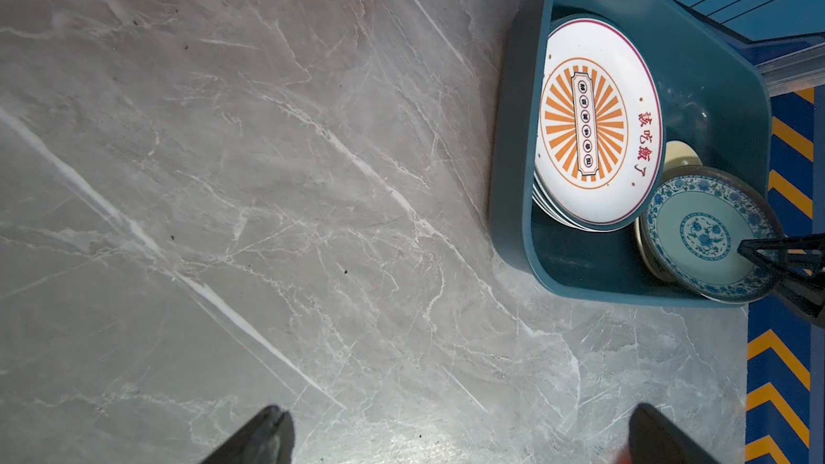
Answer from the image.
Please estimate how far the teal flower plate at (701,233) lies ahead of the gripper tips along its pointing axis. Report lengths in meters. 0.281 m
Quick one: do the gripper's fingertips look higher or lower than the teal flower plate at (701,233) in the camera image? lower
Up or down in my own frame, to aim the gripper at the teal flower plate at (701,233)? down
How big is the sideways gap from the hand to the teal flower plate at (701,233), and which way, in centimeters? 27.6 cm to the right
